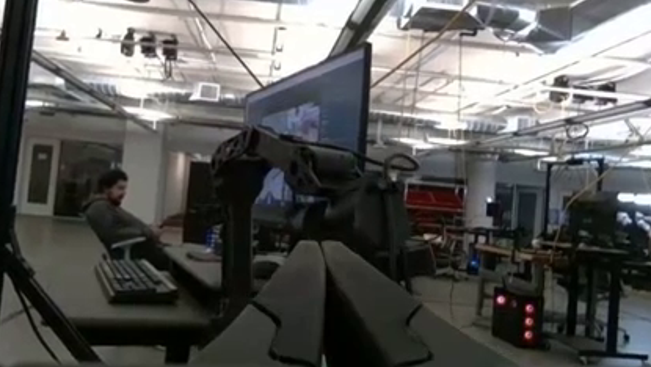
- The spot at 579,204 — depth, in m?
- 4.704 metres
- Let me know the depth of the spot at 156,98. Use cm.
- 547.5 centimetres
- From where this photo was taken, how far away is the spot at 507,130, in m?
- 6.035 metres
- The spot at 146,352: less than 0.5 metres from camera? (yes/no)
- no
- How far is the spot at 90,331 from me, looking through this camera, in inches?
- 37.9 inches
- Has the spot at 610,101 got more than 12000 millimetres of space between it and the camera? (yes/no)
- no
